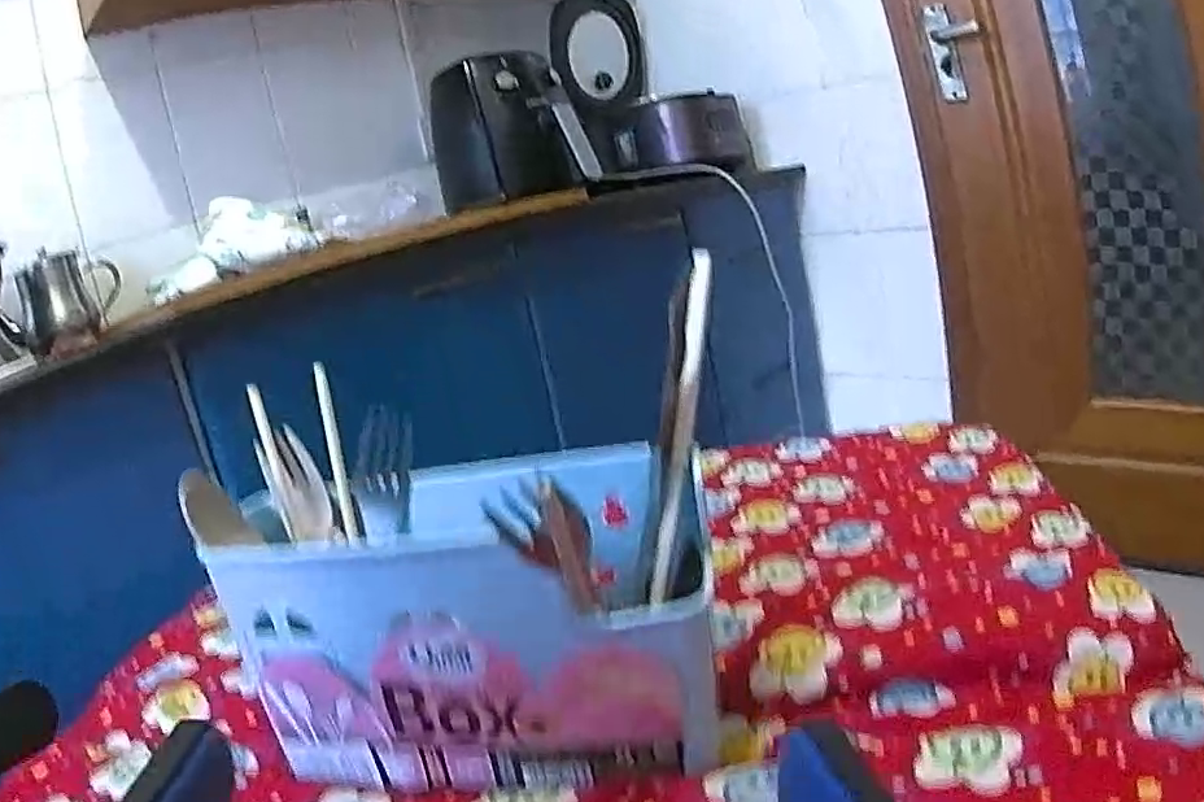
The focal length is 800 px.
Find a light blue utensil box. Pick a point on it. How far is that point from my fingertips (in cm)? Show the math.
Where the fingertips would meet: at (509, 733), depth: about 12.9 cm
Light blue utensil box: at (423, 658), depth: about 27.8 cm
Ahead = object depth - fingertip depth = 27.8 - 12.9 = 14.9 cm
Right of the fingertips: about -2.9 cm
Down from the fingertips: about 1.4 cm
Straight-line distance = sqrt(ahead^2 + right^2 + down^2) = sqrt(14.9^2 + (-2.9)^2 + 1.4^2) = 15.2 cm
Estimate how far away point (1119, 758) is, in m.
0.200
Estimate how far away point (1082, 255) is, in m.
1.035
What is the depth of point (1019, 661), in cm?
27.8
